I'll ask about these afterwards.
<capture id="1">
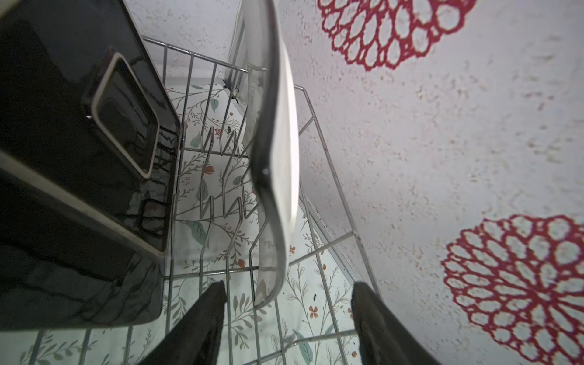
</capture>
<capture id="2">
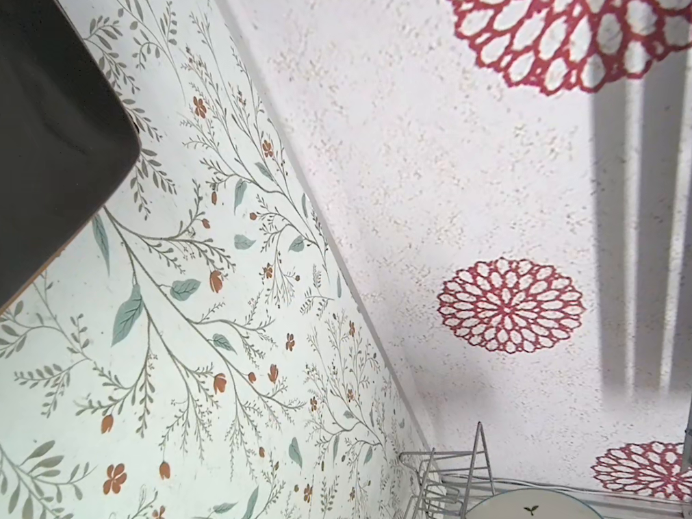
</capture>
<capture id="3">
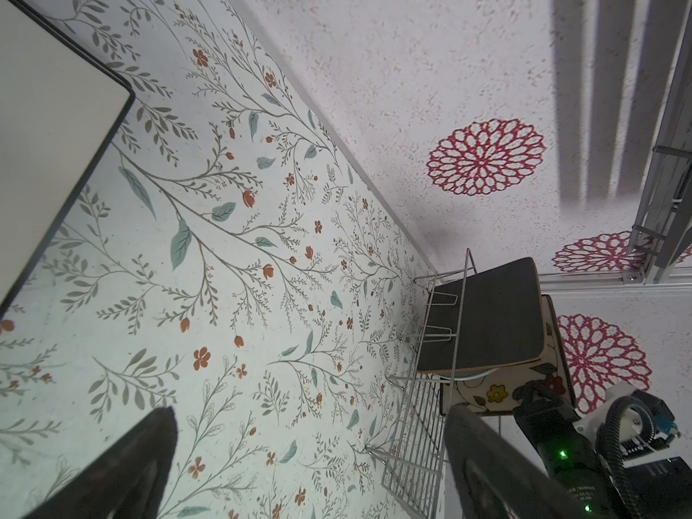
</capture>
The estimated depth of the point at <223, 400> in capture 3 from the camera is 25 centimetres.
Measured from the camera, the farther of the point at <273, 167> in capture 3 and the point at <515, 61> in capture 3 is the point at <515, 61> in capture 3.
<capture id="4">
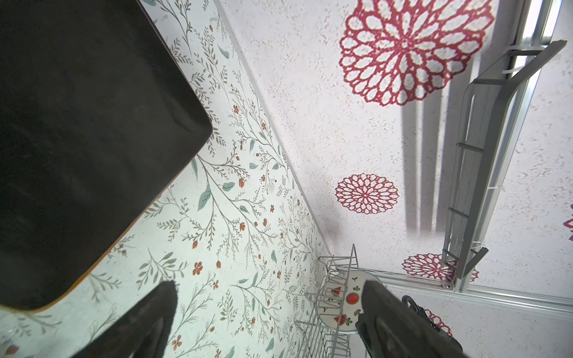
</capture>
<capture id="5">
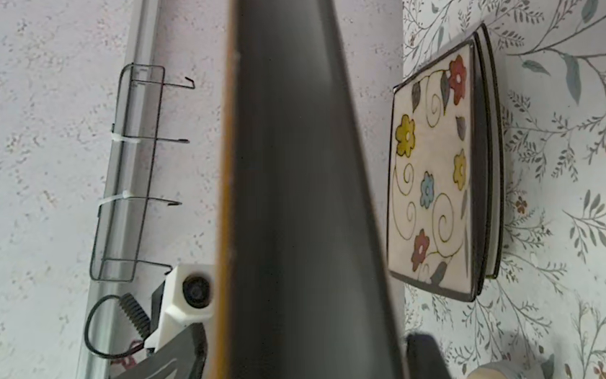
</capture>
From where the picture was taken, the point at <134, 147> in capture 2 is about 22 centimetres away.
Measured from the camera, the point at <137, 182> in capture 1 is 14 centimetres away.
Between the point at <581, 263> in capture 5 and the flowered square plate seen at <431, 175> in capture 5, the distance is 19 centimetres.
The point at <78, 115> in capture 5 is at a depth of 66 centimetres.
